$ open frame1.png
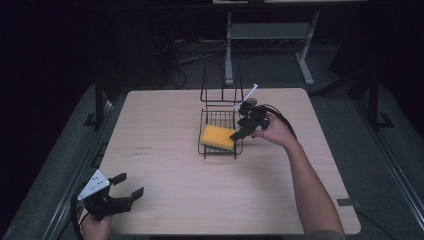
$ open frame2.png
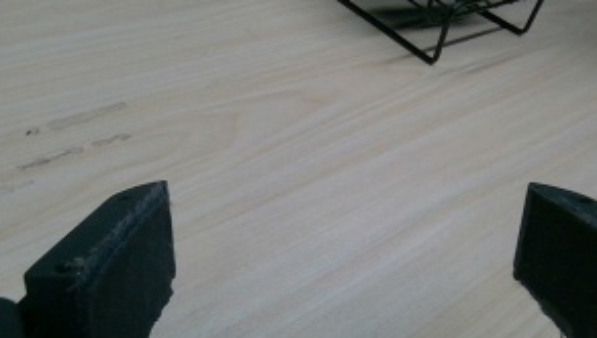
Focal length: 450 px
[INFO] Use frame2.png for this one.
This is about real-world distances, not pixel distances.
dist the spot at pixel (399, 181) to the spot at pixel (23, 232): 173 millimeters.
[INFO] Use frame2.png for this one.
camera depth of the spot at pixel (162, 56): 289 millimeters.
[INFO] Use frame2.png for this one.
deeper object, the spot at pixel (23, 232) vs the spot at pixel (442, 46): The spot at pixel (442, 46).
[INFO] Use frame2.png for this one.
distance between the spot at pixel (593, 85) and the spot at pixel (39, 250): 354 millimeters.
